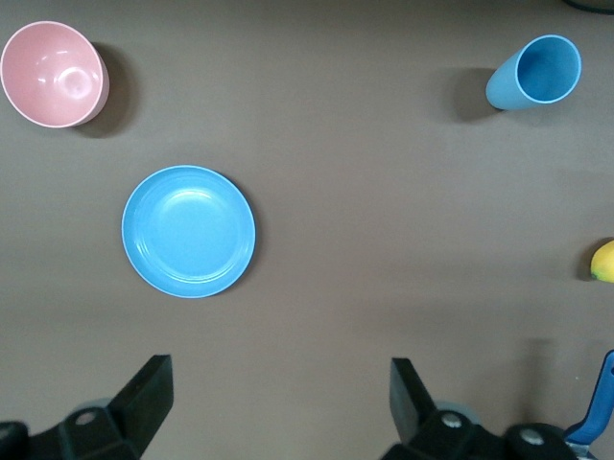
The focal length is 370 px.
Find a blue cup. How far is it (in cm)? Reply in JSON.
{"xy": [542, 72], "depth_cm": 49.4}
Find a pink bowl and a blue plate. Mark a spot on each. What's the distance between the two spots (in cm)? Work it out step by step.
Pink bowl: pixel (54, 76), depth ≈ 52.7 cm
Blue plate: pixel (188, 227), depth ≈ 56.6 cm
Offset in the image plane ≈ 28.3 cm
Depth offset = 56.6 − 52.7 = 3.9 cm
Total distance = √(offset in the image plane² + depth offset²) = √(28.3² + 3.9²) = 28.6 cm
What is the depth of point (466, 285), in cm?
57.7
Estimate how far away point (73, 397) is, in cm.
60.9
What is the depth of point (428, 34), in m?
0.528
